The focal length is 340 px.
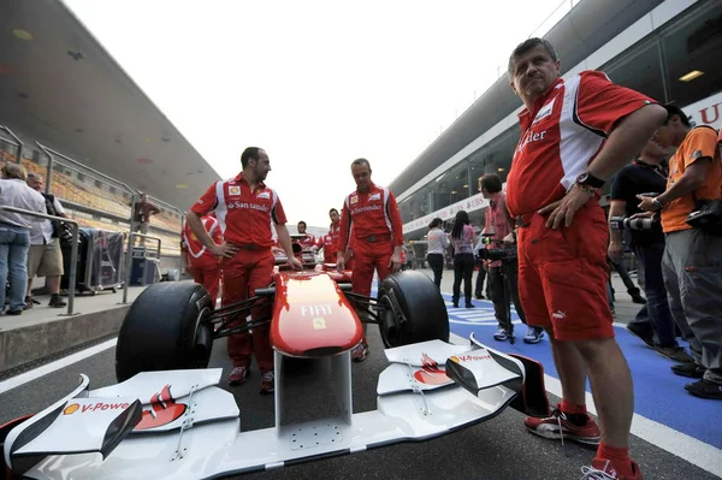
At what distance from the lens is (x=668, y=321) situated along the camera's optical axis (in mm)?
2699

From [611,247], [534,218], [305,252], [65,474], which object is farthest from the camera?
[305,252]

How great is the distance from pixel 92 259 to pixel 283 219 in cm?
511

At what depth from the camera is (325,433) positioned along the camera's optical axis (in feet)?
3.99

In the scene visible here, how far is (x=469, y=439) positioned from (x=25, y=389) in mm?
2831

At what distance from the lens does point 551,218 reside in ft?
4.39

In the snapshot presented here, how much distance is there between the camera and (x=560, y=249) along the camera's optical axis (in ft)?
4.41

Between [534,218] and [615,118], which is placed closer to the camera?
[615,118]

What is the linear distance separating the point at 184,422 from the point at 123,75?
34.7 feet

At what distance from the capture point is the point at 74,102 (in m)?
10.1

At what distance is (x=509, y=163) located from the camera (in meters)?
18.8

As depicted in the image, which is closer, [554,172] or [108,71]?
[554,172]

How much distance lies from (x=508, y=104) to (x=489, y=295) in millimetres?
15184

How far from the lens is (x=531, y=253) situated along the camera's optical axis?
1.47 meters

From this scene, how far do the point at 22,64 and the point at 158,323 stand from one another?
422 inches

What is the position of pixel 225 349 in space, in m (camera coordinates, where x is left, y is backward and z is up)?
(1.43, -3.58, -1.16)

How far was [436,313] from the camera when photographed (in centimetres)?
203

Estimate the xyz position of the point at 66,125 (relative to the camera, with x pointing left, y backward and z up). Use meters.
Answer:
(10.15, -11.65, 3.95)

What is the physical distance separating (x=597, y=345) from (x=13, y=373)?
12.6 ft

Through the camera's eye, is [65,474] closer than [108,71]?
Yes

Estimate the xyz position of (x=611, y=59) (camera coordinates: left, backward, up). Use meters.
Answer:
(-8.03, -10.80, 5.77)

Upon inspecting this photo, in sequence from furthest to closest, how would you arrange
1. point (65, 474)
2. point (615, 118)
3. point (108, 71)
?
point (108, 71) > point (615, 118) > point (65, 474)

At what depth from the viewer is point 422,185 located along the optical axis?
96.9 feet
